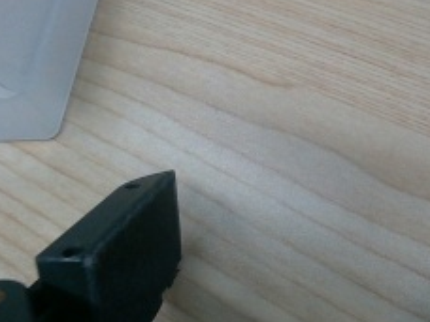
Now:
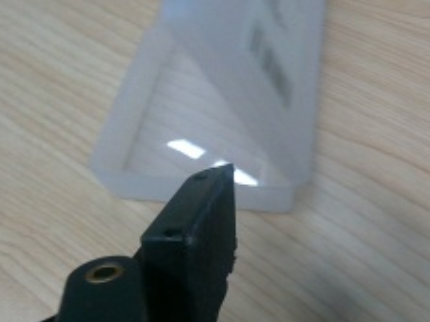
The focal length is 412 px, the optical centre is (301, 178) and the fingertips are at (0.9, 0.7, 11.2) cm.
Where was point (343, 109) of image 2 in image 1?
[143, 11]
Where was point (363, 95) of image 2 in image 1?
out of view
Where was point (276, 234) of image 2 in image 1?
[37, 167]
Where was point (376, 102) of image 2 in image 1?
[188, 0]
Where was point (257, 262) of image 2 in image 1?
[4, 204]
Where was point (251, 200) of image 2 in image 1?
[2, 127]
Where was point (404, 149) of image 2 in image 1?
[218, 50]
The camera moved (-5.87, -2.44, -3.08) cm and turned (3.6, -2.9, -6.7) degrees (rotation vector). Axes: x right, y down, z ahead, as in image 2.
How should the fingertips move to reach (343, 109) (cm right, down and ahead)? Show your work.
In image 1: (143, 11)
Lens distortion: small
Corrected for the turn = (143, 11) rotated by (-3.6, 2.9, 6.7) degrees = (188, 28)
Shift in x = 188 - 343 = -155 px
Pixels from centre = 188 - 301 = -113 px
Depth = (focal length × move right - pixels from centre × move ahead) / shift = (412 × (-5.87) - (-113) × (-3.08)) / (-155) = (-2418.44 - 348.04) / (-155) = -2766.48 / (-155) = 17.8 cm
Right of the camera = (x - centre x) × depth / focal length = (343 - 301) × 17.8 / 412 = 1.8 cm
Down from the camera = (y - centre y) × depth / focal length = (109 - 178) × 17.8 / 412 = -3.0 cm
From the fingertips = (right, down, depth) - fingertips = (1.8, -3.0, 17.8) - (0.9, 0.7, 11.2) = (0.9, -3.7, 6.6) cm
Between the fingers? no
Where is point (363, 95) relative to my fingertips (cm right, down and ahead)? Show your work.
In image 1: out of view, so can't triangulate
Depth ≈ 18.3 cm
Right of the camera = (x - centre x) × depth / focal length = (363 - 301) × 18.3 / 412 = 2.8 cm
Down from the camera = (y - centre y) × depth / focal length = (95 - 178) × 18.3 / 412 = -3.7 cm
From the fingertips = (right, down, depth) - fingertips = (2.8, -3.7, 18.3) - (0.9, 0.7, 11.2) = (1.9, -4.4, 7.1) cm
Between the fingers? no
